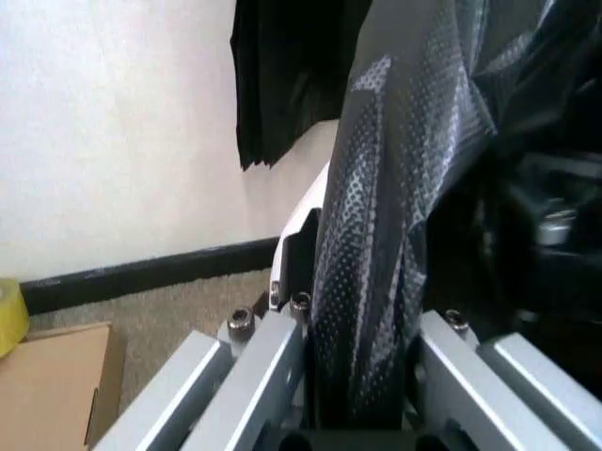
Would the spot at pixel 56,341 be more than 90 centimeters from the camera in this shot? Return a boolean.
False
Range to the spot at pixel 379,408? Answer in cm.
It's roughly 8.1 centimeters from the lens.
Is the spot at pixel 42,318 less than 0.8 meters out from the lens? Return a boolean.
True
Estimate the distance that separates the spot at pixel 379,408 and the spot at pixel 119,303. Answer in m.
Somewhere around 0.510 meters.
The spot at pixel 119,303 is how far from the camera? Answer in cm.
Estimated at 48.3 centimeters.
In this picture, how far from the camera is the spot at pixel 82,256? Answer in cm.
The camera is 43.3 centimeters from the spot at pixel 82,256.
